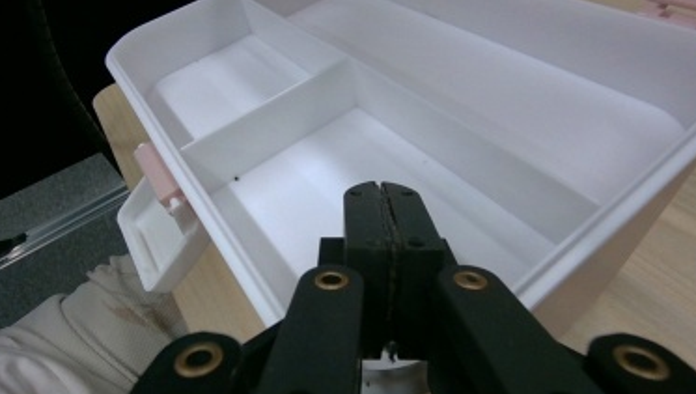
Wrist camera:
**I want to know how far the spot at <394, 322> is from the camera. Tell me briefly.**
Looks like 0.077 m.

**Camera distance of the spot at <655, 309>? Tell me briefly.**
0.202 m from the camera.

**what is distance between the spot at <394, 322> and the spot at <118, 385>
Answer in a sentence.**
That's roughly 0.311 m.

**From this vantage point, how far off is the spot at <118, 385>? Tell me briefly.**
About 0.301 m.

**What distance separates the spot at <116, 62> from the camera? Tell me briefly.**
About 0.195 m from the camera.

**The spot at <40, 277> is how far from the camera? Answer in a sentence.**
Its depth is about 1.092 m.

